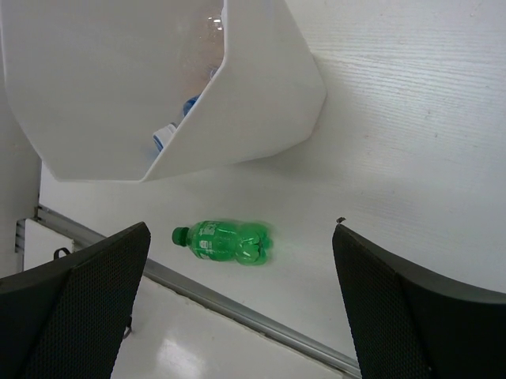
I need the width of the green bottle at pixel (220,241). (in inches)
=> ~2.2 in.
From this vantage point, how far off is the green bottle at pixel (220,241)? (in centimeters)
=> ~44.4 cm.
